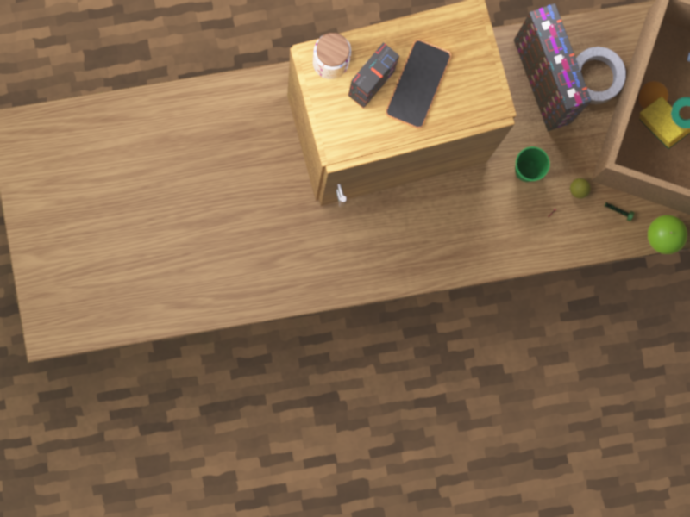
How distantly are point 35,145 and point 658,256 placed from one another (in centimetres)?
153.6

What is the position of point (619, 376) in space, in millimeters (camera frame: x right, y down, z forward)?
(639, 276, 5544)

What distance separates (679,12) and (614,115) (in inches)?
9.82

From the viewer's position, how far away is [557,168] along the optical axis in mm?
4948

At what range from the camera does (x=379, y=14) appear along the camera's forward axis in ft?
18.37

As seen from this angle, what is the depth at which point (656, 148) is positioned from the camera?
495.6cm

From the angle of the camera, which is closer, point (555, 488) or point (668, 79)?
point (668, 79)

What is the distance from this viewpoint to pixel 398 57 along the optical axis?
4.20 meters

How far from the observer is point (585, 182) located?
4.91 metres

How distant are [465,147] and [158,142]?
718 mm

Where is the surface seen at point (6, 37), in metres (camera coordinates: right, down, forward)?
(-0.790, -0.516, 5.564)

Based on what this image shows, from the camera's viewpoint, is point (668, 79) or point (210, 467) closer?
point (668, 79)

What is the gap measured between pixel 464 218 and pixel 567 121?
29.1 cm

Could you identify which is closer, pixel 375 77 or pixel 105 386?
pixel 375 77

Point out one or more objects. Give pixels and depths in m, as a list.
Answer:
- box (373,75): 4.199 m
- cup (531,164): 4.943 m

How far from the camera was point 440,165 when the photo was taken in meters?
4.76

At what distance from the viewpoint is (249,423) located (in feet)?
18.06

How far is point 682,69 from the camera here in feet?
16.31
